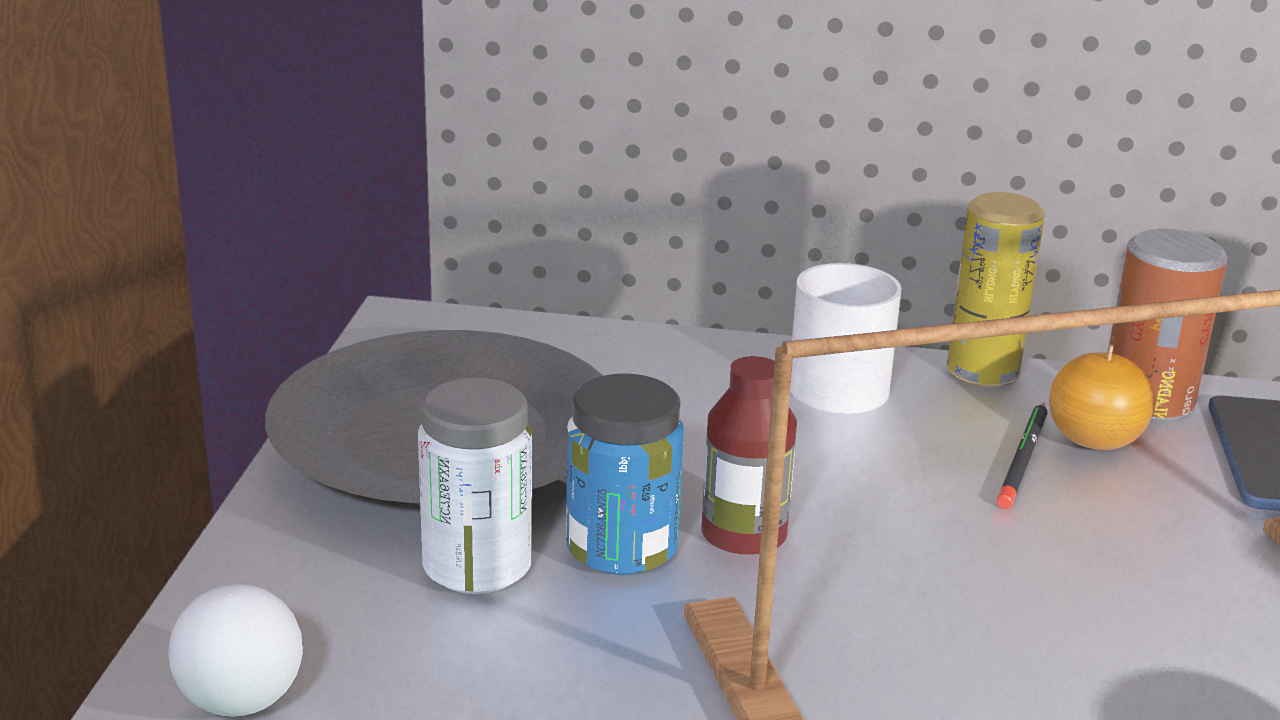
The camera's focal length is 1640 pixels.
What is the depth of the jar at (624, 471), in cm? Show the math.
Actual size ≈ 11.7 cm
Opposite edges: (623, 574), (626, 373)
Size in the image = √((626 - 623)² + (574 - 373)²) = 201 px
Distance from the camera = focal length × actual size / size in the image = 1640 × 11.7 / 201 = 95.5 cm
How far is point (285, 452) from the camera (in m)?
1.036
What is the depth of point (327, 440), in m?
1.077
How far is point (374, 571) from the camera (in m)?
0.961
